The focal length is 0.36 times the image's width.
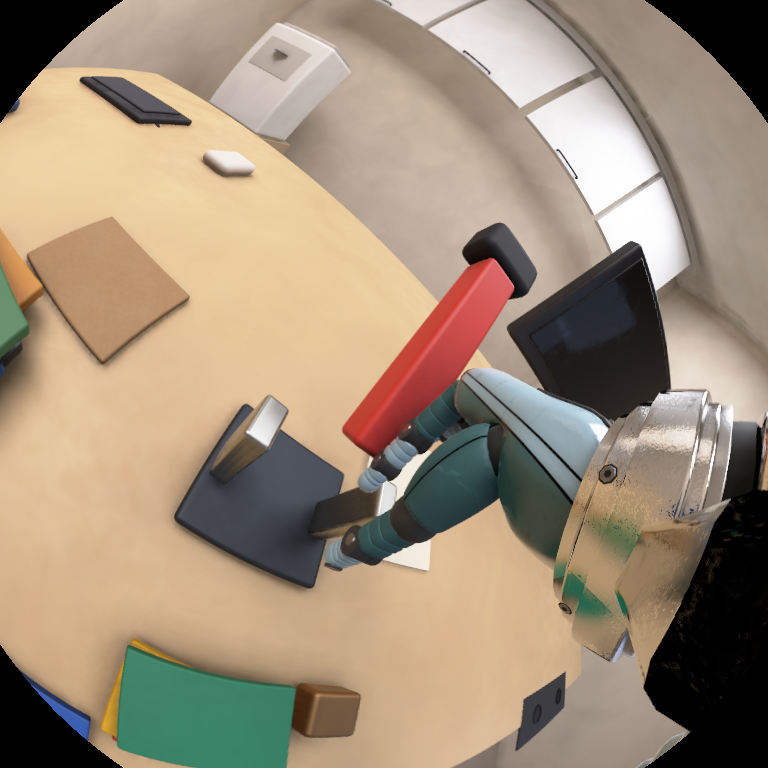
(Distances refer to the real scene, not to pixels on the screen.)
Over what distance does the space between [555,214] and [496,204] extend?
0.570m

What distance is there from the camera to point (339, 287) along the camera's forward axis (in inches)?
20.55

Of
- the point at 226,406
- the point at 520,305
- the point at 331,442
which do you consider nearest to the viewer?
the point at 226,406

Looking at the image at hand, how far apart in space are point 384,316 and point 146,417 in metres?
0.510

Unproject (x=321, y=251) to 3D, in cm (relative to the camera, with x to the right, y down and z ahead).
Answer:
(-13.5, -28.7, 54.9)

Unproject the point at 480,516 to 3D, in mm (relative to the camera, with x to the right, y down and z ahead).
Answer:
(185, 254, 473)

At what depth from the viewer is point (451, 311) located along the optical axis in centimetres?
15.6

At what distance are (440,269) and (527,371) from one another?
5.000 ft

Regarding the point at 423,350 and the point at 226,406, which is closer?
the point at 423,350

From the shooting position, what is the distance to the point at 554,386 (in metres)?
0.655

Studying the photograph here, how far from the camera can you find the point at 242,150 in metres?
0.545

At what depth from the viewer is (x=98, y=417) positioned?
133 mm

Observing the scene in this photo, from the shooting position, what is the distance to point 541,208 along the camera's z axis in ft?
6.059

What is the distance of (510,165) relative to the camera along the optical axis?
1.676m

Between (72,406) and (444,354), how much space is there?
276mm

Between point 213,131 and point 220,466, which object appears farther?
point 213,131

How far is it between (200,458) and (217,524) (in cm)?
5.8

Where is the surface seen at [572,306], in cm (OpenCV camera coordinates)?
(42.5, -17.5, 51.5)

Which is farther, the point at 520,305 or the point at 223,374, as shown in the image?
the point at 520,305

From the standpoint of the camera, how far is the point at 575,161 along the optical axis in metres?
1.185

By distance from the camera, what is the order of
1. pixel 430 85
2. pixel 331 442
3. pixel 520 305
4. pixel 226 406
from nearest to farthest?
pixel 226 406, pixel 331 442, pixel 430 85, pixel 520 305

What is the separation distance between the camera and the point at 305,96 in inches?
40.42

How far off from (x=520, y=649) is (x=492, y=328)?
2707 millimetres
